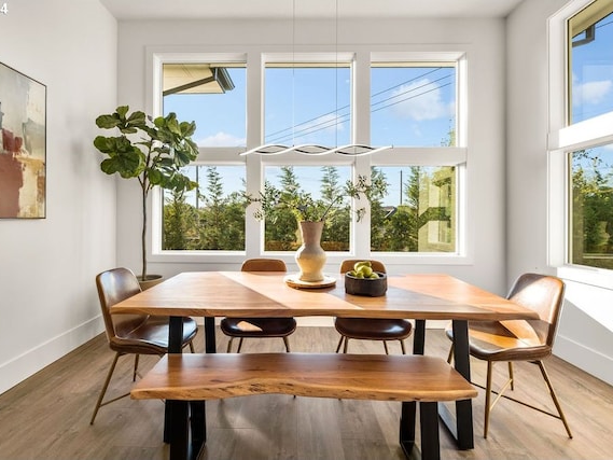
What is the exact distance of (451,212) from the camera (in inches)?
154

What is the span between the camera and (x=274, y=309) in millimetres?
1563

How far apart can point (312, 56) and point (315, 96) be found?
0.43 m

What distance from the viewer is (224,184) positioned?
12.8 ft

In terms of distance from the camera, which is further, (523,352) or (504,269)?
(504,269)

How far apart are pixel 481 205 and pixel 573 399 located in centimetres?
206

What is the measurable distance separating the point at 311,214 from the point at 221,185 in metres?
2.12

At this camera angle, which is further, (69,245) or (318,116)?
(318,116)

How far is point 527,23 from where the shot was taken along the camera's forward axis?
3.37 m

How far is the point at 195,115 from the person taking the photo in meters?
3.94

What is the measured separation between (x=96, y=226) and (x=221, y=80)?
2187 millimetres

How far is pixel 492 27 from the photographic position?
374cm

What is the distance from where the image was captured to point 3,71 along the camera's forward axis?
2.27 meters

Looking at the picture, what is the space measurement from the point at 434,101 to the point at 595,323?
2.71 meters

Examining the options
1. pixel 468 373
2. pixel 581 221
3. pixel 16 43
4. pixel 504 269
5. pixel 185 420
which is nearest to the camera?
pixel 185 420

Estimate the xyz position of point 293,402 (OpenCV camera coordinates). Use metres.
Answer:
(-0.09, 1.14, 2.19)

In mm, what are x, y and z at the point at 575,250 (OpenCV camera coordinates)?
(2402, 182, 2974)

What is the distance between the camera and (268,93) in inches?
155

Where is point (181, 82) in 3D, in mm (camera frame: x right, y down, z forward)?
(-1511, -1783, 3966)

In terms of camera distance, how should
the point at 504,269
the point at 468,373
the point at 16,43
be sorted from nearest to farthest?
1. the point at 468,373
2. the point at 16,43
3. the point at 504,269

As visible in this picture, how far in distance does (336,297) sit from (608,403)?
6.67 ft

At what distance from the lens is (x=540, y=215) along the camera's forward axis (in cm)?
320

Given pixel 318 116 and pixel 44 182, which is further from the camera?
pixel 318 116
